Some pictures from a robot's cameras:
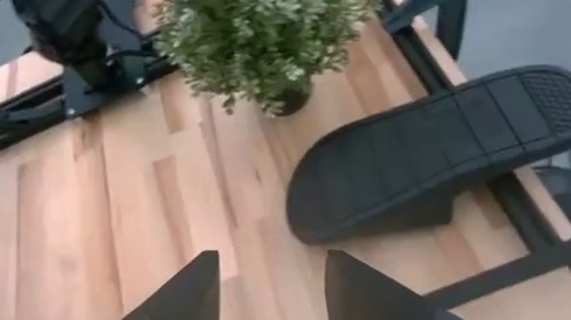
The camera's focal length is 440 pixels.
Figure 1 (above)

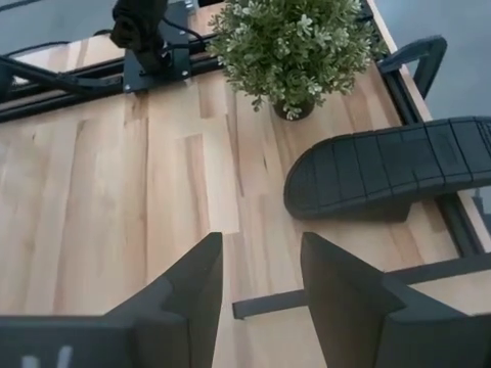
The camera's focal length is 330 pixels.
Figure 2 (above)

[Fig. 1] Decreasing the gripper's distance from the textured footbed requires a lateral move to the right.
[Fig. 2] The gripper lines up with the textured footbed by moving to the right.
